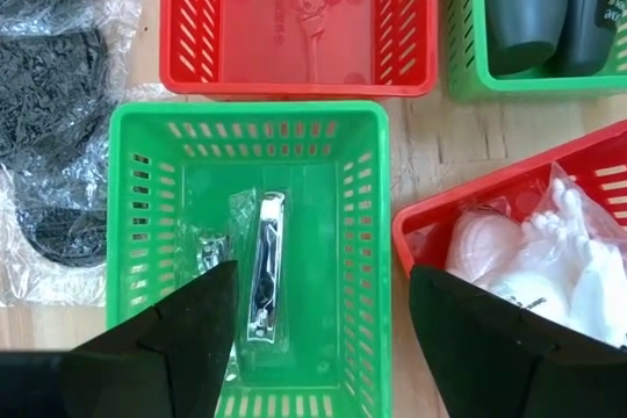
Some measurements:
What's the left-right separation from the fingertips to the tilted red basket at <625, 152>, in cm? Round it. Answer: 13 right
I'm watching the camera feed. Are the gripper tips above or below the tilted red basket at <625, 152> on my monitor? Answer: below
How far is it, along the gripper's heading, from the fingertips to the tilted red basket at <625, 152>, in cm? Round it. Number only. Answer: 6
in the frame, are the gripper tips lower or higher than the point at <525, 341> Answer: higher
